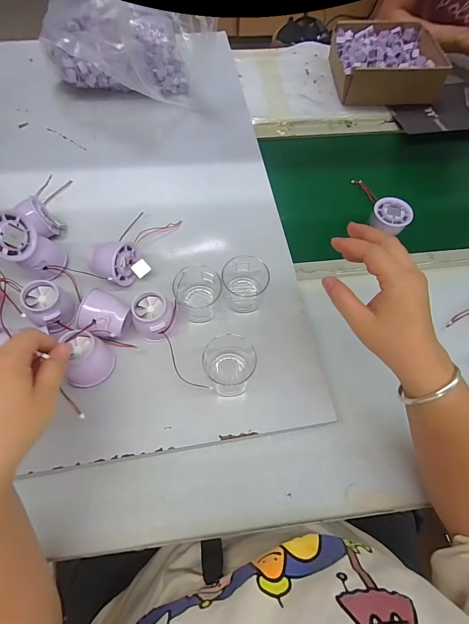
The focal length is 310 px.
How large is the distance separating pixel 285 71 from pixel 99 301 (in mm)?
703

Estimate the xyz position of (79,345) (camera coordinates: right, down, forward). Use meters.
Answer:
(-0.176, 0.038, 0.354)

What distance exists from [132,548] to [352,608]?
0.730 ft

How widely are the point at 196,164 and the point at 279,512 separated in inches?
21.17

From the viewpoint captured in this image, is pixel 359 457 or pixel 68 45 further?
pixel 68 45

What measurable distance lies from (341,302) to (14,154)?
60.1 centimetres

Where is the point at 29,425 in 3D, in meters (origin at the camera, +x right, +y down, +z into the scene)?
(-0.158, 0.087, 0.240)

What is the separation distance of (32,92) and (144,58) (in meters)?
0.244

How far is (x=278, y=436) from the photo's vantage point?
377 mm

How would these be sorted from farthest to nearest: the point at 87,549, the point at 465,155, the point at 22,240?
1. the point at 465,155
2. the point at 22,240
3. the point at 87,549

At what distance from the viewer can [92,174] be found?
52.8 centimetres

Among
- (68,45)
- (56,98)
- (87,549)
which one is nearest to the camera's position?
(87,549)

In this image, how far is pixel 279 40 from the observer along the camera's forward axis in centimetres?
119.9

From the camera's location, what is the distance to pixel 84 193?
19.83 inches

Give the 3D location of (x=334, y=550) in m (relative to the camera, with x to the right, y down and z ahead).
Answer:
(0.095, 0.226, 0.296)

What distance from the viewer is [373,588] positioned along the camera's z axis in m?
0.250

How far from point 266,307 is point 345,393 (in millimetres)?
149

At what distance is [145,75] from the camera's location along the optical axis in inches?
23.31

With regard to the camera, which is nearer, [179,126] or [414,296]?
[414,296]

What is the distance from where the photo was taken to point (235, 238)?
476mm

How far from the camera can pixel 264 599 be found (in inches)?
9.87

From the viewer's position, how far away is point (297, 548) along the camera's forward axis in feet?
0.970

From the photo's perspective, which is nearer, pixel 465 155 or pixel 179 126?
pixel 179 126
